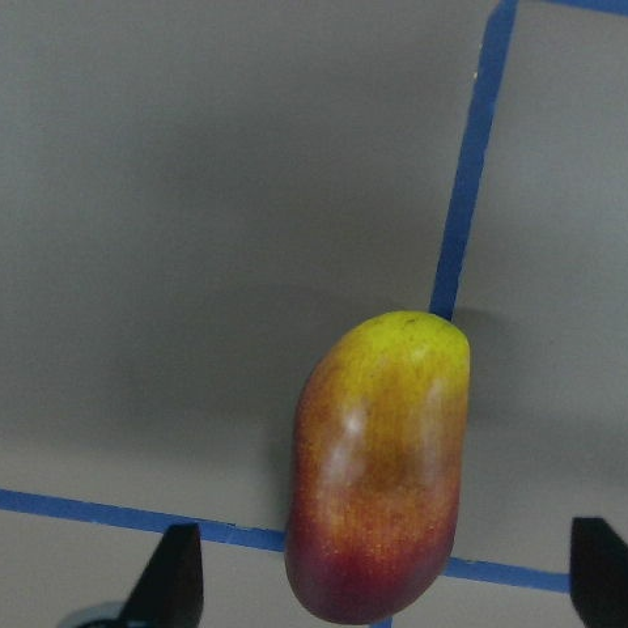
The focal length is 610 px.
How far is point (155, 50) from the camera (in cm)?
22.2
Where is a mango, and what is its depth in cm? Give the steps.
Pixel: (381, 408)
Edges: (292, 459), (459, 474)
Size in pixels = √((459 − 292)² + (474 − 459)²) = 168 px
Actual size ≈ 5.7 cm
Distance from the camera = focal length × actual size ÷ size in pixels = 610 × 5.7 ÷ 168 = 20.7 cm
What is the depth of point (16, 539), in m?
0.26
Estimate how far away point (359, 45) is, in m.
0.22
